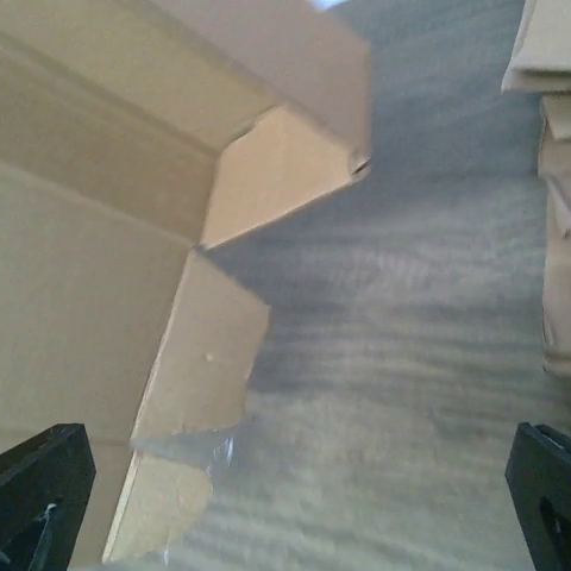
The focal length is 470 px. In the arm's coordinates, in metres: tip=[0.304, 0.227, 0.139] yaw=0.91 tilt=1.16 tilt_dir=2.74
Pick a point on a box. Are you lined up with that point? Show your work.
Box: pixel (102, 139)
Spot straight below the gripper: (467, 540)
Error right in the image ≈ -0.075 m
Error up in the image ≈ 0.127 m
Image right, in the arm's axes = (cos(yaw), sin(yaw)) = (cos(0.91), sin(0.91)) = (0.614, 0.790)
Image up, in the arm's axes = (-sin(yaw), cos(yaw)) = (-0.790, 0.614)
Move = error right * image right + error up * image up = -0.075 * (0.614, 0.790) + 0.127 * (-0.790, 0.614) = (-0.146, 0.019) m
Target = tip + move = (0.304, 0.227) + (-0.146, 0.019) = (0.158, 0.246) m
Length of the move = sqrt((-0.146)^2 + 0.019^2) = 0.147 m
Lined up (within 0.02 m)? 0.147 >= 0.02, so no
